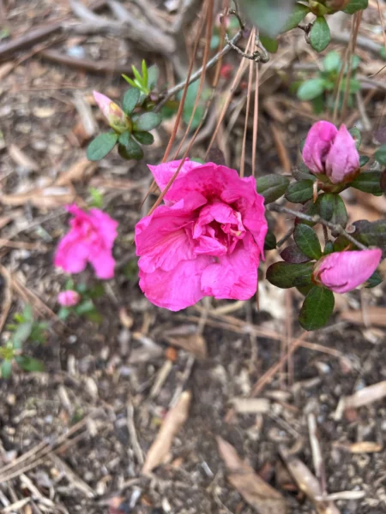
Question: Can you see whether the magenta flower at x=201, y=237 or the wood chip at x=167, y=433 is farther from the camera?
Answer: I think the wood chip.

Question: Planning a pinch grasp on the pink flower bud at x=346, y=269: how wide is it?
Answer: Maybe 1.4 cm.

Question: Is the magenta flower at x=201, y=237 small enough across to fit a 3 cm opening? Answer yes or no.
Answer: No

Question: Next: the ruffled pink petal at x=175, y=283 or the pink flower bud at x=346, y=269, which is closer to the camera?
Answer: Closer: the pink flower bud

